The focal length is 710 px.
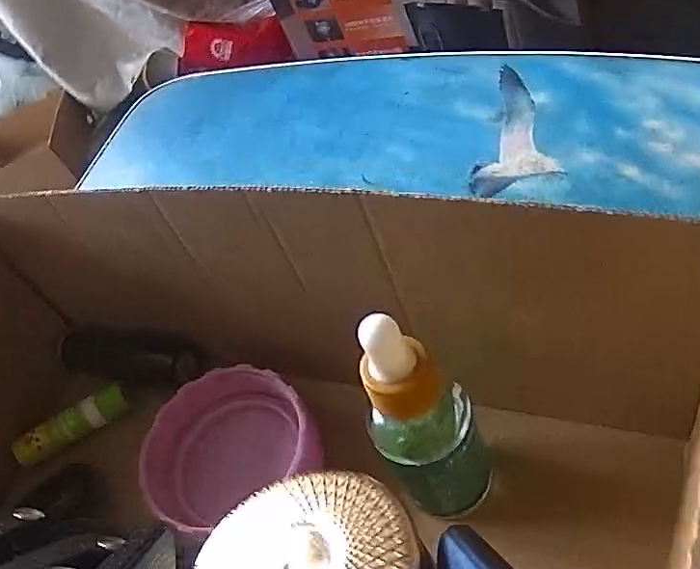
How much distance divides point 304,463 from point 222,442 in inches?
1.97

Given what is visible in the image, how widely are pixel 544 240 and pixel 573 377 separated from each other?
69 millimetres

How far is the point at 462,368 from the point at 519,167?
140 millimetres

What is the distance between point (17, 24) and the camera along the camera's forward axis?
1273 millimetres

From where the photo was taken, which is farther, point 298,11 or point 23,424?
point 298,11

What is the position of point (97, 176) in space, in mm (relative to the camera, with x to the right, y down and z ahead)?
(-173, -78, 480)

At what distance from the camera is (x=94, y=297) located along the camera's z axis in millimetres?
323

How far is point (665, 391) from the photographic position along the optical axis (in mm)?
224

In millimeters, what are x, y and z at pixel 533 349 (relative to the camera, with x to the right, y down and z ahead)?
(61, 21, 235)

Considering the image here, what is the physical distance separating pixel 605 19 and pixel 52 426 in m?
1.154

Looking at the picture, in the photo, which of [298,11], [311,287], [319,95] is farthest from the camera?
[298,11]

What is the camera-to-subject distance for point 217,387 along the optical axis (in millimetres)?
300

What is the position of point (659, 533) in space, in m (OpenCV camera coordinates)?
(0.111, 0.085, 0.229)

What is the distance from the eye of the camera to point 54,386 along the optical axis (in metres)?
0.356

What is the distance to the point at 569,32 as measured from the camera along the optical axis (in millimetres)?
949

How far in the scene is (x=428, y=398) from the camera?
20.8 cm

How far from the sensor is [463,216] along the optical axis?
0.197 m

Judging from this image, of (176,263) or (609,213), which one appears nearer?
(609,213)

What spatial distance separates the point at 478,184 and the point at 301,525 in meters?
0.256

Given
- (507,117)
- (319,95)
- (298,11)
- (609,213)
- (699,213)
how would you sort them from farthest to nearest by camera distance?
(298,11)
(319,95)
(507,117)
(699,213)
(609,213)

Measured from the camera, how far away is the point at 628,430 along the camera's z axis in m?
0.256

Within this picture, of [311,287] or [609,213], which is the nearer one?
[609,213]

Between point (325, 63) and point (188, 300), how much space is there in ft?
0.792
